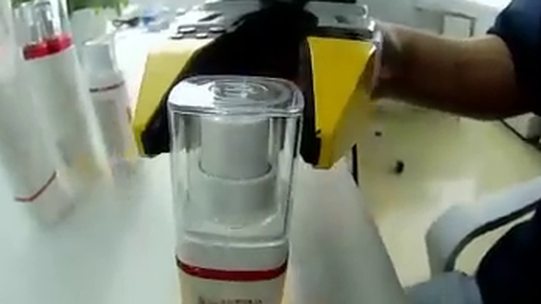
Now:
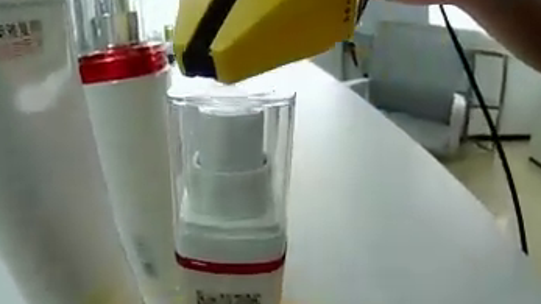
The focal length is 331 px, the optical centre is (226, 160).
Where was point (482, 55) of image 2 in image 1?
[451, 16]
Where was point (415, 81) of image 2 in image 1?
hidden
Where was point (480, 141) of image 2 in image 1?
hidden
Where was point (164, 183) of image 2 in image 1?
[70, 108]
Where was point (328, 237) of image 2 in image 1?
hidden
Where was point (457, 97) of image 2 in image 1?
hidden
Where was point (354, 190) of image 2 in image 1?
hidden
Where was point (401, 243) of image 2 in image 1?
hidden
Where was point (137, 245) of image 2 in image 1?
[59, 145]
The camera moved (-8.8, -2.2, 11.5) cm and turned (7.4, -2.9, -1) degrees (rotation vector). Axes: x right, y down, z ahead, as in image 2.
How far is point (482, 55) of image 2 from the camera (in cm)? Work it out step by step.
In image 1: (451, 16)
Lens distortion: too large to triangulate
Depth by eye ≈ 176.6 cm
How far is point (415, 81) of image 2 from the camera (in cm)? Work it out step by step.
In image 1: hidden, so can't triangulate
Depth by eye ≈ 148.4 cm
